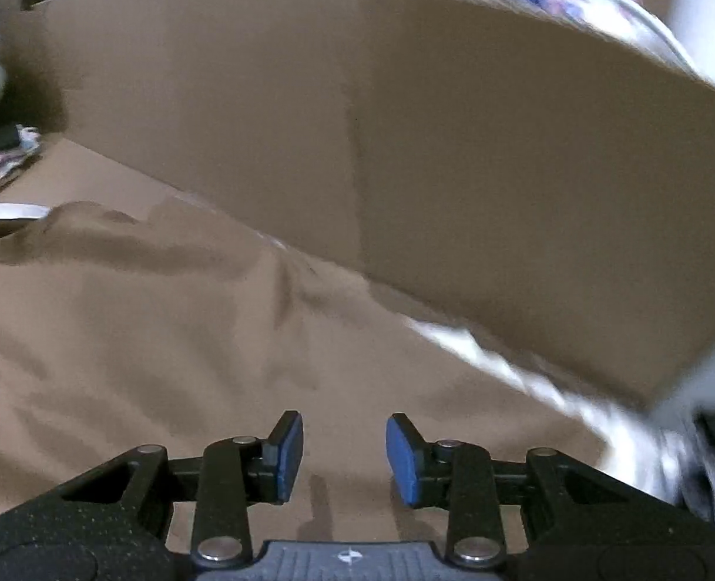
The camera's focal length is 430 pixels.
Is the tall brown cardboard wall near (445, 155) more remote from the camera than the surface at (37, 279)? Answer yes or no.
No.
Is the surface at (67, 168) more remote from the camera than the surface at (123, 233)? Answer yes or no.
Yes.
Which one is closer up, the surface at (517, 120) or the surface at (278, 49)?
The surface at (517, 120).
